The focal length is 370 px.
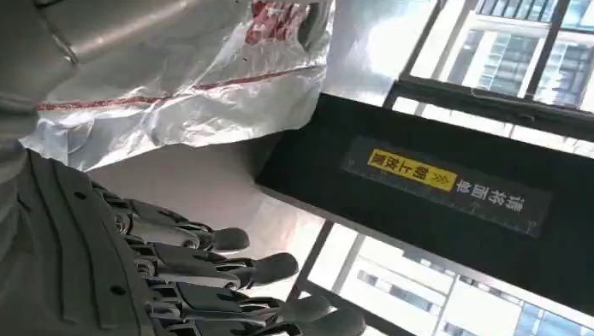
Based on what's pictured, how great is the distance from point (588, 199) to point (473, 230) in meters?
0.102

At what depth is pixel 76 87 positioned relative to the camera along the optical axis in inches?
8.94

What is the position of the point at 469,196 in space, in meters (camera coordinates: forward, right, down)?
(0.380, 0.173, 0.029)

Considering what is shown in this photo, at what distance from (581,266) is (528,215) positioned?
0.058 m

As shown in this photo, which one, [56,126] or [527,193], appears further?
[527,193]

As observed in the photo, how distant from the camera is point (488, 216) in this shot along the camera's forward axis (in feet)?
1.206

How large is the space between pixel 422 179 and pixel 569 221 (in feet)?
0.437

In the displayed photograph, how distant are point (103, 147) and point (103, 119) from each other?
0.021 m

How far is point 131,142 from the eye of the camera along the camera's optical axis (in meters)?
0.280

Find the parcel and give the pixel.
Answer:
(198, 68)

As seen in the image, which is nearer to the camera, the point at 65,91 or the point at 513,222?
the point at 65,91

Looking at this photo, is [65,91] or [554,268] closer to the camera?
[65,91]

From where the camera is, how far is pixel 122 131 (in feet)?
0.895

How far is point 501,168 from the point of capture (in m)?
0.381

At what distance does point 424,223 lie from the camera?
38.4 cm

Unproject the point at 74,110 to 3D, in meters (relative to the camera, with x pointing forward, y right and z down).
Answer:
(0.231, -0.143, -0.037)

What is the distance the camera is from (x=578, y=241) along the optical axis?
0.340m

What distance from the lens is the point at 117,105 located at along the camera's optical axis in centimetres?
25.7
